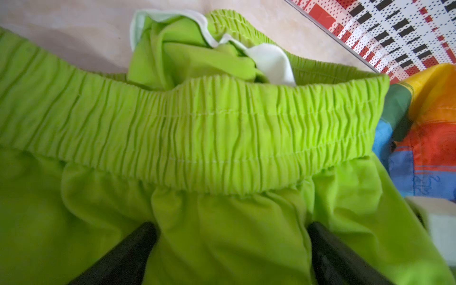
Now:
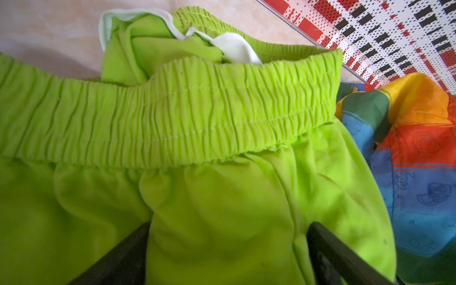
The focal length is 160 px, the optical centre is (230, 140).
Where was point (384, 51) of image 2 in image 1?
[402, 39]
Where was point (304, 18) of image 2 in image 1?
[315, 4]
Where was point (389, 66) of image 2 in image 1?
[406, 56]
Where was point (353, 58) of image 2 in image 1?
[366, 47]
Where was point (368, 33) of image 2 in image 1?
[386, 20]
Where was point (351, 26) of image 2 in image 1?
[367, 12]
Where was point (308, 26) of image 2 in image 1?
[319, 12]
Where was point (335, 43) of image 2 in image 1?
[348, 32]
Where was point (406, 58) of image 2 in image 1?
[426, 46]
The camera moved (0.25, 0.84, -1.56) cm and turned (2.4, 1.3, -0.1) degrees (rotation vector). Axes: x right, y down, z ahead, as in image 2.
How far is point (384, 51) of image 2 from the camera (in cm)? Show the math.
Match in image 1: (402, 39)
Lens distortion: small, but non-square pixels can throw off triangulation
Depth ≈ 42.5 cm
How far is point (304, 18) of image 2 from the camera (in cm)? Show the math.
Match in image 1: (315, 4)
Lens distortion: small, but non-square pixels can throw off triangulation
Depth ≈ 36.5 cm
